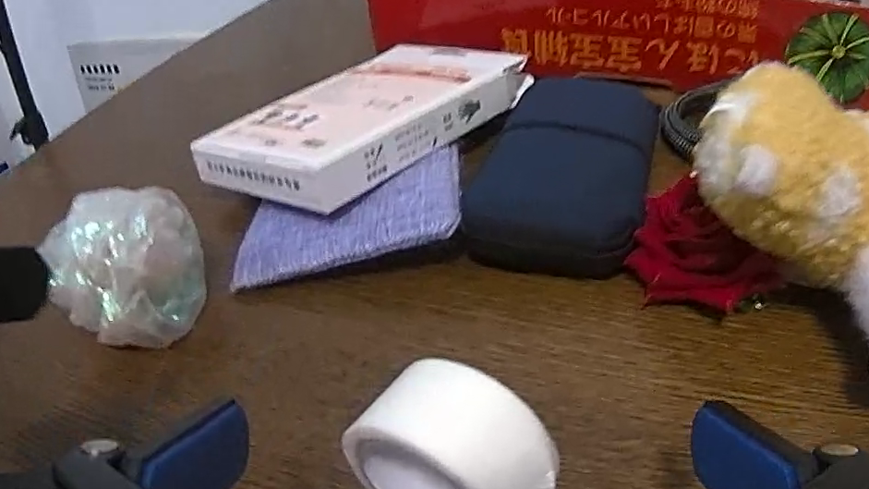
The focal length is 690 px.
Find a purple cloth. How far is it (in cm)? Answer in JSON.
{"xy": [345, 224], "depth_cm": 27.2}
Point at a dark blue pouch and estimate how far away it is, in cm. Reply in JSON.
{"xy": [558, 178], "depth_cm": 27.1}
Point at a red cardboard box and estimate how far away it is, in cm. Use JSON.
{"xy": [633, 30], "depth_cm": 37.2}
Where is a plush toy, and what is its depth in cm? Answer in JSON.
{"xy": [840, 213], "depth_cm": 18.6}
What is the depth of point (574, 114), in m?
0.309
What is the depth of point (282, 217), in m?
0.288
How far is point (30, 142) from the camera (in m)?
0.816
